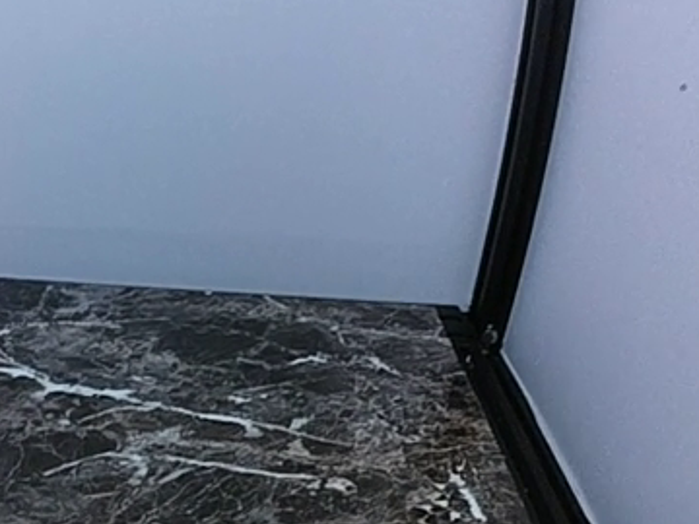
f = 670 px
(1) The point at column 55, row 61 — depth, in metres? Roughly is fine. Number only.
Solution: 0.47
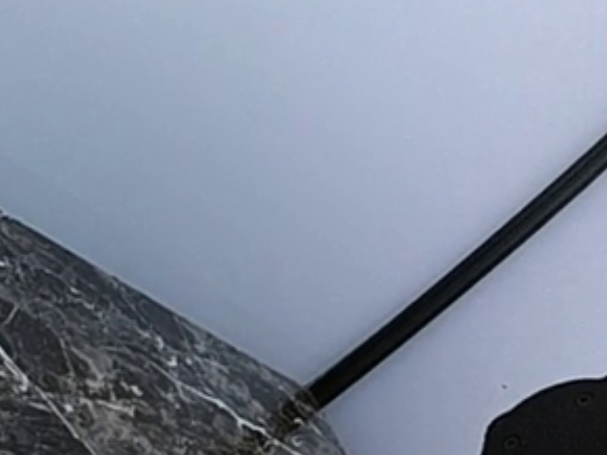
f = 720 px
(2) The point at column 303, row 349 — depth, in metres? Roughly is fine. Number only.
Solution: 1.01
